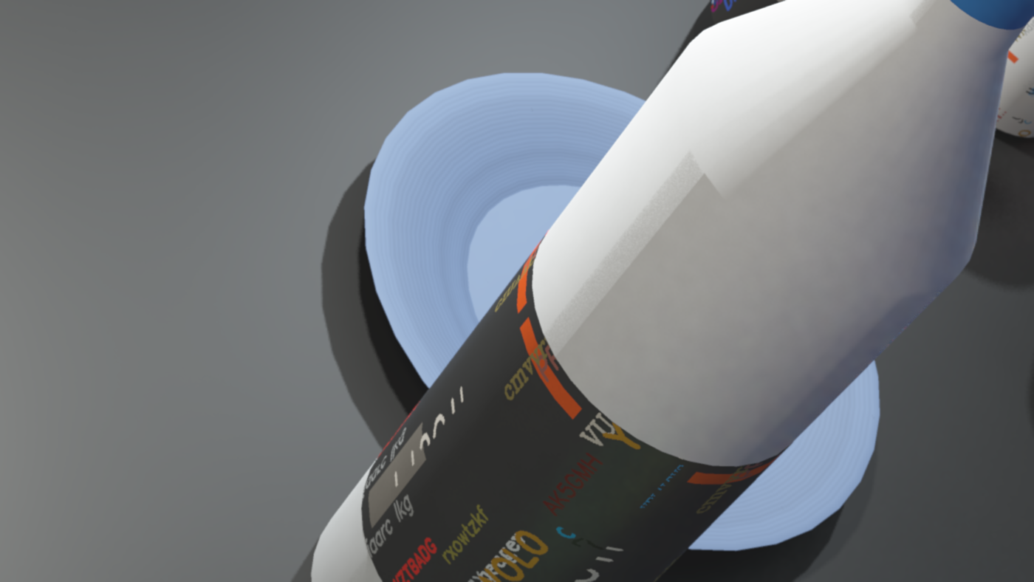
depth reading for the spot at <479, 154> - 82 centimetres
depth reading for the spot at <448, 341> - 75 centimetres
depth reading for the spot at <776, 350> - 53 centimetres
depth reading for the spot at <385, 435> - 73 centimetres
